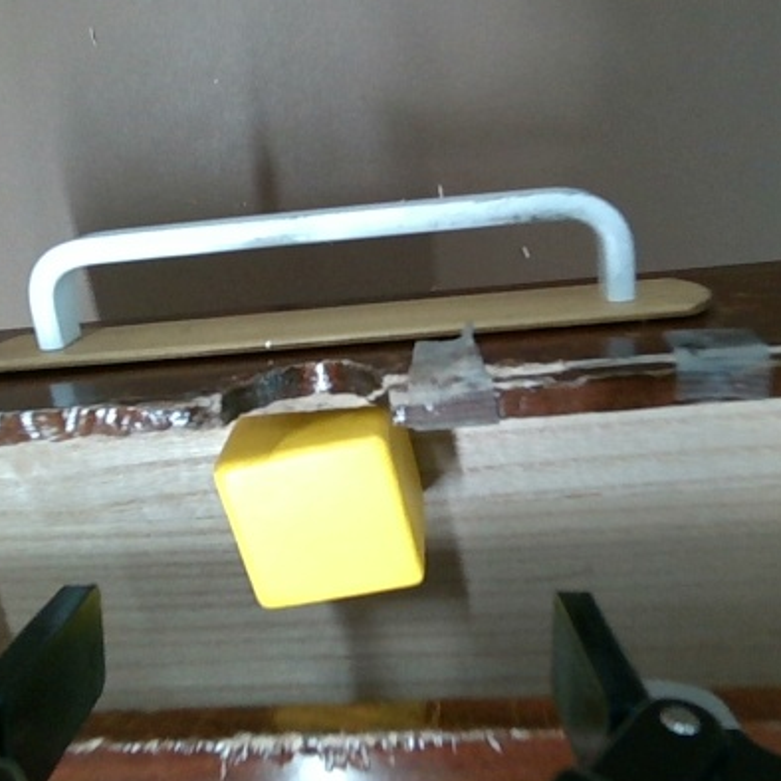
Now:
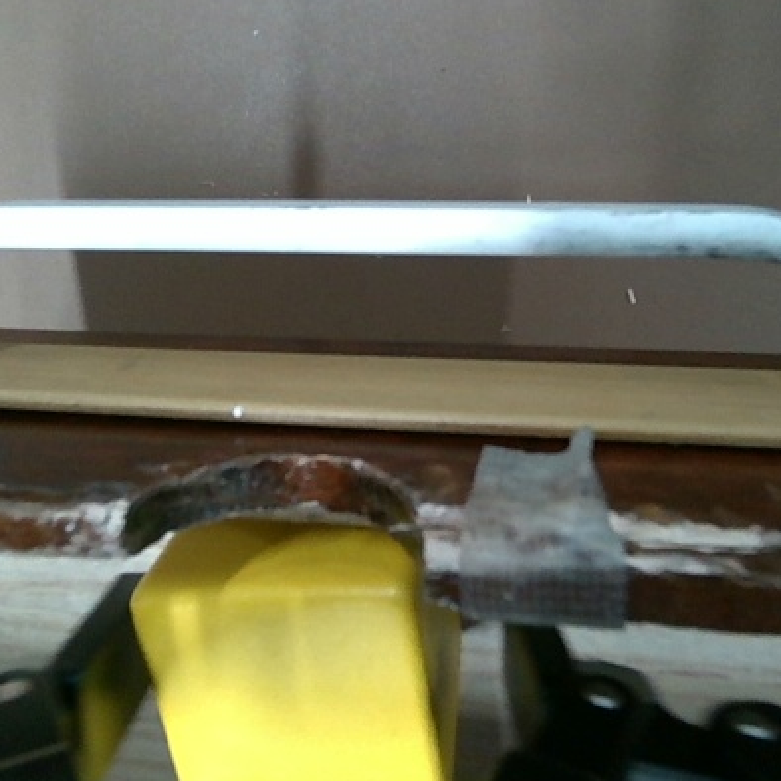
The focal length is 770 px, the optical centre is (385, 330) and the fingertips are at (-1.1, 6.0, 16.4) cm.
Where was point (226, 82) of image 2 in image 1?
[197, 121]
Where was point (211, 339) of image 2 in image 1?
[230, 311]
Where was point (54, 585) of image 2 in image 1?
[132, 502]
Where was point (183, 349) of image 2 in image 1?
[216, 318]
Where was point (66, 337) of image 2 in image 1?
[135, 321]
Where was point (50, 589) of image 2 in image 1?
[129, 506]
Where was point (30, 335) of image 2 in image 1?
[109, 323]
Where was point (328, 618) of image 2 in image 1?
[337, 456]
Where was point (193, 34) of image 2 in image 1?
[167, 87]
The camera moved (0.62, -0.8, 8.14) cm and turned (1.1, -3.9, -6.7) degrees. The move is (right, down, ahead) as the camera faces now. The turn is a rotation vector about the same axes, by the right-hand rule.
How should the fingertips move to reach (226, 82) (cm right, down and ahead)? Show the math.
Match in image 1: (197, 121)
Lens distortion: small
Corrected for the turn = (197, 121) rotated by (-1.1, 3.9, 6.7) degrees = (277, 122)
Disparity in x = 277 - 226 = 51 px
Pixels from centre = 277 - 385 = -108 px
Depth = (focal length * move right - pixels from centre * move ahead) / disparity = (770 * 0.62 - (-108) * 8.14) / 51 = (477.4 - (-879.12)) / 51 = 1356.52 / 51 = 26.6 cm
Right of the camera = (x - centre x) * depth / focal length = (226 - 385) * 26.6 / 770 = -5.5 cm
Down from the camera = (y - centre y) * depth / focal length = (82 - 330) * 26.6 / 770 = -8.6 cm
From the fingertips = (right, down, depth) - fingertips = (-5.5, -8.6, 26.6) - (-1.1, 6.0, 16.4) = (-4.4, -14.6, 10.2) cm
Between the fingers? no
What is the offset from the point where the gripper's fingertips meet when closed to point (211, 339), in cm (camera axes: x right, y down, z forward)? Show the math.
Match in image 1: (230, 311)
Lens distortion: small
Corrected for the turn = (230, 311) rotated by (-1.1, 3.9, 6.7) degrees = (286, 311)
Disparity in x = 286 - 211 = 75 px
Pixels from centre = 286 - 385 = -99 px
Depth = (focal length * move right - pixels from centre * move ahead) / disparity = (770 * 0.62 - (-99) * 8.14) / 75 = (477.4 - (-805.86)) / 75 = 1283.26 / 75 = 17.1 cm
Right of the camera = (x - centre x) * depth / focal length = (211 - 385) * 17.1 / 770 = -3.9 cm
Down from the camera = (y - centre y) * depth / focal length = (339 - 330) * 17.1 / 770 = 0.2 cm
From the fingertips = (right, down, depth) - fingertips = (-3.9, 0.2, 17.1) - (-1.1, 6.0, 16.4) = (-2.8, -5.8, 0.7) cm
Between the fingers? no
